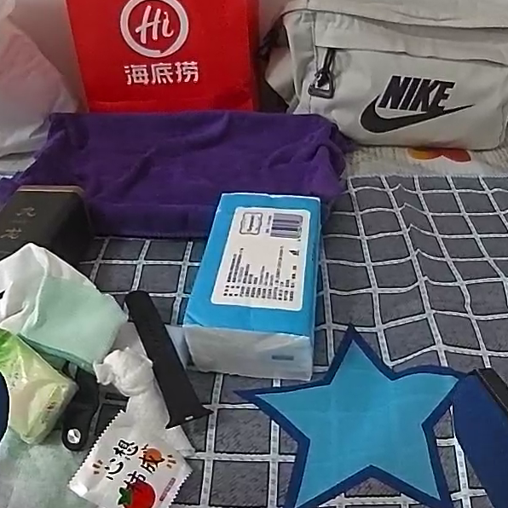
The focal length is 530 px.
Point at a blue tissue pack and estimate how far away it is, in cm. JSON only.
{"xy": [251, 302], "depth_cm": 36.3}
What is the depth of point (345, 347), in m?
0.395
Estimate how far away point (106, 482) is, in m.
0.291
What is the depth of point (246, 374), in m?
0.378
